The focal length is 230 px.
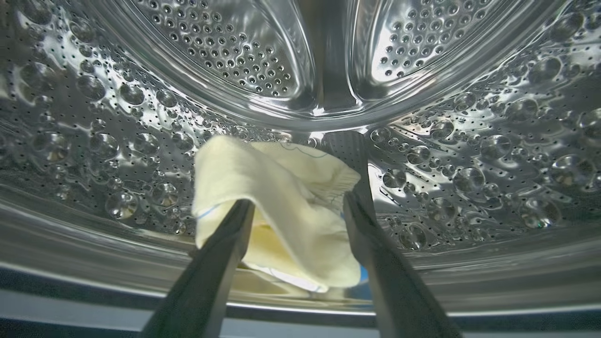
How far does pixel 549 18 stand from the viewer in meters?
0.210
